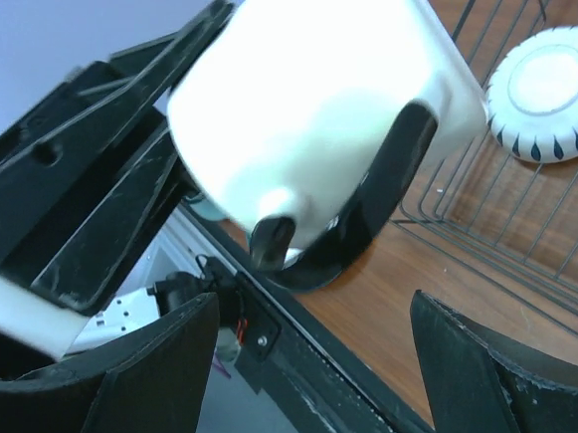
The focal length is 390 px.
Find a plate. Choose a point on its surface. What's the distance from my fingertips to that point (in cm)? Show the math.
Where the fingertips would meet: at (313, 292), depth ≈ 14.9 cm
Plate: at (558, 90), depth ≈ 30.4 cm
Ahead = object depth - fingertip depth = 30.4 - 14.9 = 15.5 cm
Right of the fingertips ≈ 19.1 cm
Down from the fingertips ≈ -14.0 cm
Total distance = √(ahead² + right² + down²) = √(15.5² + 19.1² + (-14.0)²) = 28.3 cm
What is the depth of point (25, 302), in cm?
15.1
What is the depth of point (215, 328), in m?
0.142
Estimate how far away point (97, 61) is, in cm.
17.4
